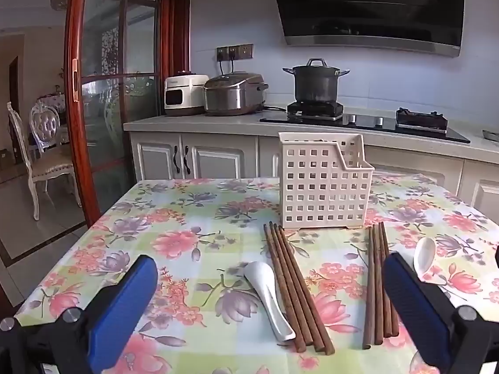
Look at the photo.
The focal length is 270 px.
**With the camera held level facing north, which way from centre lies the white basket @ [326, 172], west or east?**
east

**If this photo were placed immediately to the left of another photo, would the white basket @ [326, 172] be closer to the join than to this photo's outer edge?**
yes

